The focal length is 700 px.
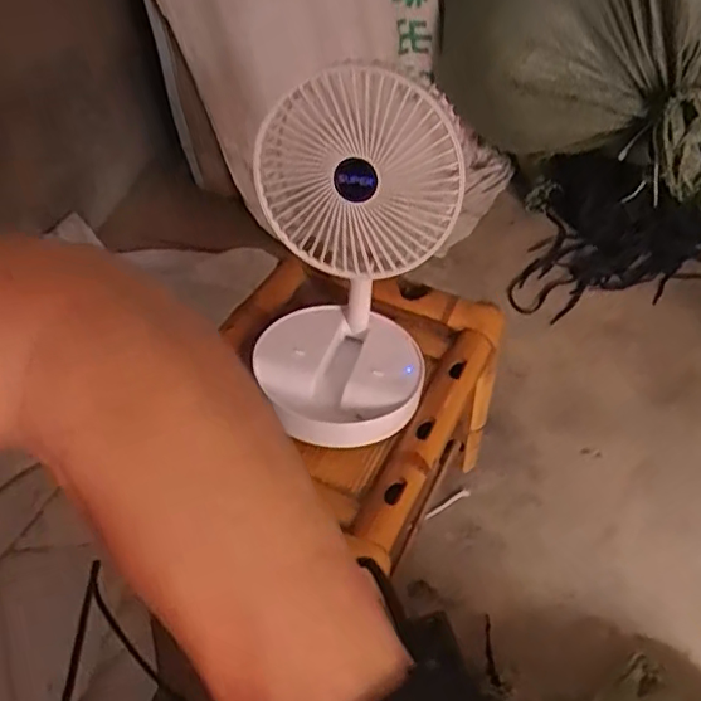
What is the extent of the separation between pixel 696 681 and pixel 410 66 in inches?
40.72

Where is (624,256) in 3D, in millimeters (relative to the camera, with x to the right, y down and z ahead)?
(474, -163, 1207)

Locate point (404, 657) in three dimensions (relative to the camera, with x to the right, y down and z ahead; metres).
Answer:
(0.015, 0.083, 0.190)

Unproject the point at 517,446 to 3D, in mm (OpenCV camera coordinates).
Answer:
(224, 128, 934)

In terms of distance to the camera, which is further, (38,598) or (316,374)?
(38,598)

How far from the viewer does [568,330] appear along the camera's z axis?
112.1 centimetres

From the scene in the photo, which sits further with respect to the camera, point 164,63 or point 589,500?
point 164,63

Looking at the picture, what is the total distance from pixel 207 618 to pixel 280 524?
0.031 metres

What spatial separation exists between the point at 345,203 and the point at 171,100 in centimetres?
80.9

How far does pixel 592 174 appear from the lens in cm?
122.9

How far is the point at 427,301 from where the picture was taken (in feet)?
2.434

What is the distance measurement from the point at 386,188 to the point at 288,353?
0.682 ft

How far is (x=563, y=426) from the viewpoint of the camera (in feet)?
3.212

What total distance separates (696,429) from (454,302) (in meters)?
0.478

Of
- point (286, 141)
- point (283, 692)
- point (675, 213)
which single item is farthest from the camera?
point (675, 213)

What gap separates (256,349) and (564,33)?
69.8cm

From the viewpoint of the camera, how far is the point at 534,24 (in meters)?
1.035

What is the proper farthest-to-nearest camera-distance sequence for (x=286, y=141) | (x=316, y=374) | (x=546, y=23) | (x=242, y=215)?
(x=242, y=215) → (x=546, y=23) → (x=316, y=374) → (x=286, y=141)

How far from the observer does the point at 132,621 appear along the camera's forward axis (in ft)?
2.456

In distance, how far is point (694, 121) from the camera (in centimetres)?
95.2

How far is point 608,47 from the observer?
98.9cm

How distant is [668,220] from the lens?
1.273m

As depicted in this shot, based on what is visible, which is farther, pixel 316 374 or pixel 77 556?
pixel 77 556
